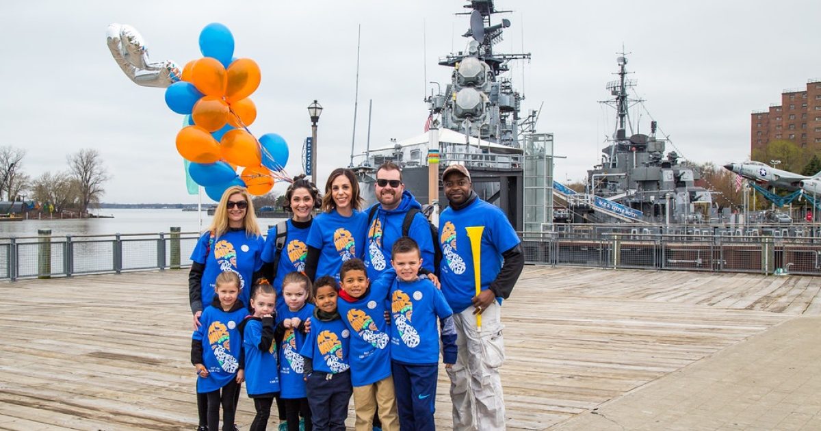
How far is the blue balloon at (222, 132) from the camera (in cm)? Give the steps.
Opposite edges: (214, 139), (230, 124)
Actual span ≈ 28.0 cm
Apparent span = √((230 − 214)² + (139 − 124)²) = 22 px
Focal length ≈ 660 px
Distance from the camera = focal length × actual span / apparent span = 660 × 28.0 / 22 = 840.0 cm
